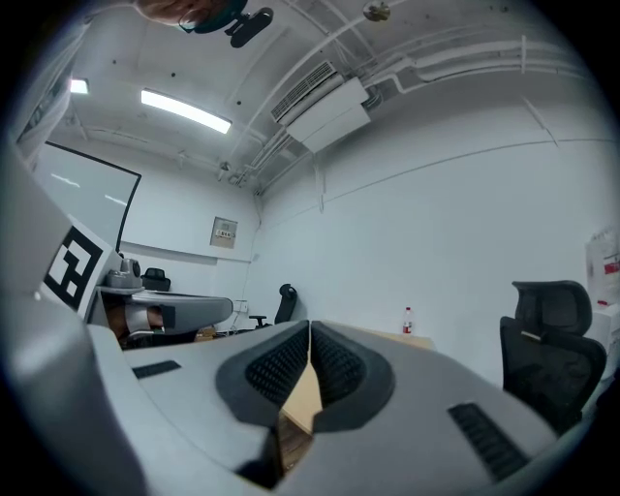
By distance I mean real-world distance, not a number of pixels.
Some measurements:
The direct distance between the point at [274, 181] and the point at [192, 233] works out to 1.9 m.
The real-world distance between the point at [265, 259] and the point at [296, 181] is approximately 1.5 m.
Looking at the point at [274, 181] and the point at [296, 181], what sits nearer the lens is the point at [296, 181].
The camera's distance to the point at [355, 262] comes out to 1.4 m.
From the lens, the point at [192, 233] is about 2.1 m away.
From where the picture was taken, the point at [339, 130] is about 1.5 m away.
By my estimate, the point at [265, 259] is 2.6 m from the camera.
Measured point to point, the point at [209, 305] and the point at [355, 262] are 1.4 m apart.
